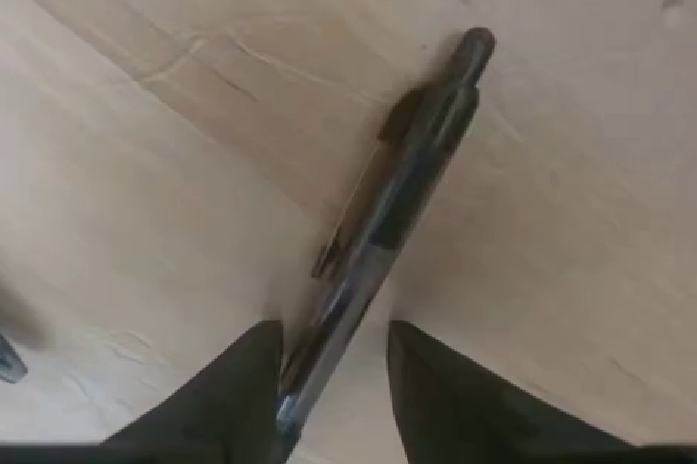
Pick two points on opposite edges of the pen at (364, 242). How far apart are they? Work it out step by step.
Actual size ≈ 1.3 cm
Endpoints: (338, 228), (395, 259)
Size in pixels = √((395 - 338)² + (259 - 228)²) = 65 px
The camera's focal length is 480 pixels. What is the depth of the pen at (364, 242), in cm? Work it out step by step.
Distance from the camera = focal length × actual size / size in pixels = 480 × 1.3 / 65 = 9.6 cm
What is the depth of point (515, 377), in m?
0.114
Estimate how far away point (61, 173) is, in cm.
9.2
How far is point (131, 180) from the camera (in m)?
0.092
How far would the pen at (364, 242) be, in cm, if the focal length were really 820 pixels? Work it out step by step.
Distance from the camera = focal length × actual size / size in pixels = 820 × 1.3 / 65 = 16.4 cm
